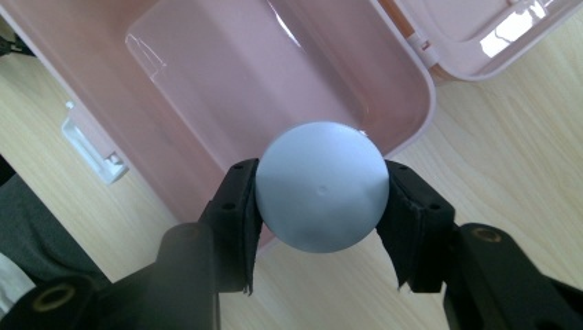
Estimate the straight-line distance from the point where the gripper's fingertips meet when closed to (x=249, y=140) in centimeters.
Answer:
18.3

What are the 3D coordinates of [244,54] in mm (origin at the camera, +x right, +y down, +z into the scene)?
(-44, -102, 277)

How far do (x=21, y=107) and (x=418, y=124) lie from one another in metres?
0.355

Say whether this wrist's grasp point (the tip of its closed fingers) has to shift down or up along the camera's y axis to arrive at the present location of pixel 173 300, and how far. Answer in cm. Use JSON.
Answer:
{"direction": "down", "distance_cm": 1.6}

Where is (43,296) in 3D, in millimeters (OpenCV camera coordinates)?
(-44, 23, 52)

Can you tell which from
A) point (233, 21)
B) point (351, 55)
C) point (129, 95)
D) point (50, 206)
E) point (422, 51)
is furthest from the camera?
point (50, 206)

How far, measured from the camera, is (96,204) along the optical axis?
296mm

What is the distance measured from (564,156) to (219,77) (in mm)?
341

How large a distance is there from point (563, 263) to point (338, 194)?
35.3 cm

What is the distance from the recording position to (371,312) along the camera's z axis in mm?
306

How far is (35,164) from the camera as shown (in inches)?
11.54

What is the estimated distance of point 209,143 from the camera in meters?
0.287

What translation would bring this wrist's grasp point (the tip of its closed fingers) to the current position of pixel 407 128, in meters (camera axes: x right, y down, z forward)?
(0.061, -0.028, 0.066)

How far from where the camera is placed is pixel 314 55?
276 millimetres

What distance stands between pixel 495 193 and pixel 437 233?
10.96 inches

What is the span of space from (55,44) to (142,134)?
0.069 meters

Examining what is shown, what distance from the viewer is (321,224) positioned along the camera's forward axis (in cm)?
8.3

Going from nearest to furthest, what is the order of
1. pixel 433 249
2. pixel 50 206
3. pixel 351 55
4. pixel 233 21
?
pixel 433 249, pixel 351 55, pixel 233 21, pixel 50 206

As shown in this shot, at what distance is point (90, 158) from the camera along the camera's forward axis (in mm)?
183

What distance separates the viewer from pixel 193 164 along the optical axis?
250mm

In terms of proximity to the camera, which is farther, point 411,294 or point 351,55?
point 411,294

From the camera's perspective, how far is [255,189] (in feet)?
0.290

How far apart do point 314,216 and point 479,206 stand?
279 mm

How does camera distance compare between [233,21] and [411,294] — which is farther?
[411,294]

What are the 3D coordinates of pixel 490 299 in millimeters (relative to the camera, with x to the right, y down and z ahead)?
(34, 23, 51)

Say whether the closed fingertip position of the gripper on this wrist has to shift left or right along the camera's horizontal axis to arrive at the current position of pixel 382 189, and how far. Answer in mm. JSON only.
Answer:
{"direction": "right", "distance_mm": 17}

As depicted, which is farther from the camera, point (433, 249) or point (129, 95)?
point (129, 95)
